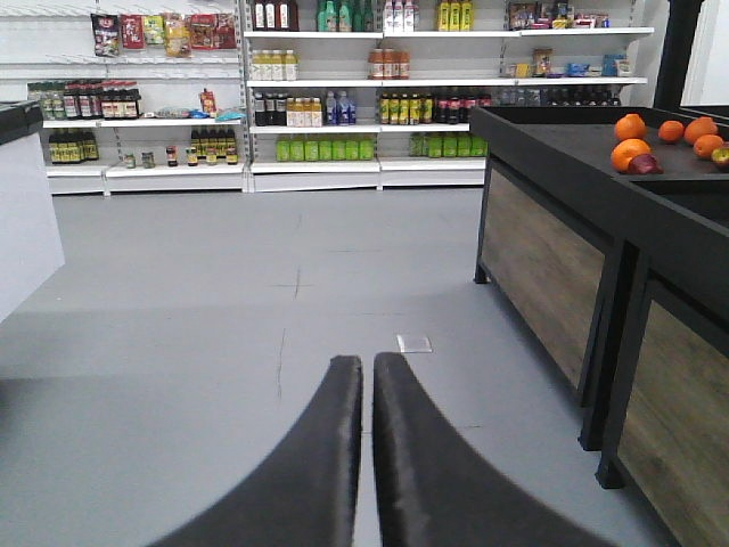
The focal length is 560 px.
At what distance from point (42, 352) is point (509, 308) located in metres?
1.752

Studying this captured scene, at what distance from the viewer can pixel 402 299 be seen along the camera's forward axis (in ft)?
7.835

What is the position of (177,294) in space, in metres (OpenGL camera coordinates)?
(-0.796, -0.170, -2.440)

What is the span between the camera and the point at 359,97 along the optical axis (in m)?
4.155

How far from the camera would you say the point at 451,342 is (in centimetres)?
205.4

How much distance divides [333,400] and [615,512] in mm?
1477

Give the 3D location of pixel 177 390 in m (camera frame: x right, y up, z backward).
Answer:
(-0.582, -0.426, -1.787)

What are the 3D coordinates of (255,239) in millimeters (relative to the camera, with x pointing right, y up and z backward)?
(-580, 83, -3078)

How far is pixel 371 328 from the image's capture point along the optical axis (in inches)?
84.63

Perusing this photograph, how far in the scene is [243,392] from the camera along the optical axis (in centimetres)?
177.5

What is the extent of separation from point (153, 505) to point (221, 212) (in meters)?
2.379

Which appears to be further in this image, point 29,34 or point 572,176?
point 29,34

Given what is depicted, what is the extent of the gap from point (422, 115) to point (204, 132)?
1.569 metres

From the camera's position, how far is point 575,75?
4097 mm

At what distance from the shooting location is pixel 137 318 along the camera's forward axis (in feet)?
7.354

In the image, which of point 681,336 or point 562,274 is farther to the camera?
point 562,274

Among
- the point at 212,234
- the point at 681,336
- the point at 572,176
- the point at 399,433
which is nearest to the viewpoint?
the point at 399,433

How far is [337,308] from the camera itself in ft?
7.588

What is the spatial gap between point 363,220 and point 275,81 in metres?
1.200

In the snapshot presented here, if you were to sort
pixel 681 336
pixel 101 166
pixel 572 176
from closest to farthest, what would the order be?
1. pixel 681 336
2. pixel 572 176
3. pixel 101 166

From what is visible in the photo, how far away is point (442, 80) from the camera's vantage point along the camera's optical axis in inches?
155.75

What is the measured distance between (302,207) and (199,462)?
2309 millimetres

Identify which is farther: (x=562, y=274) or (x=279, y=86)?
(x=279, y=86)
